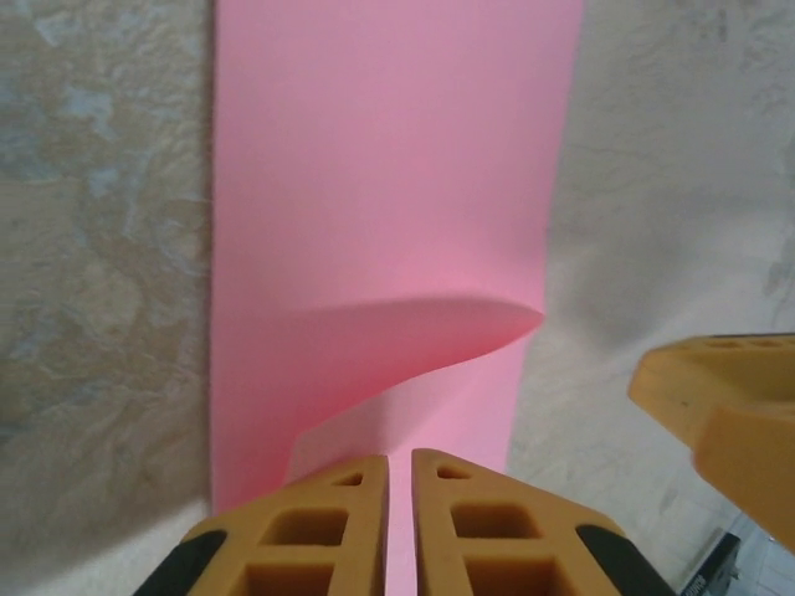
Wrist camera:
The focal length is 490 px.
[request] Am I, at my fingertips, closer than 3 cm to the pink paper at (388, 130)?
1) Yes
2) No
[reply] 2) No
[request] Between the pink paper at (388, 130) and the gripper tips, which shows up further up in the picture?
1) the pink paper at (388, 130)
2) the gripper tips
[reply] 1) the pink paper at (388, 130)
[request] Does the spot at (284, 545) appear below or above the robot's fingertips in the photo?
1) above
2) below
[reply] 2) below
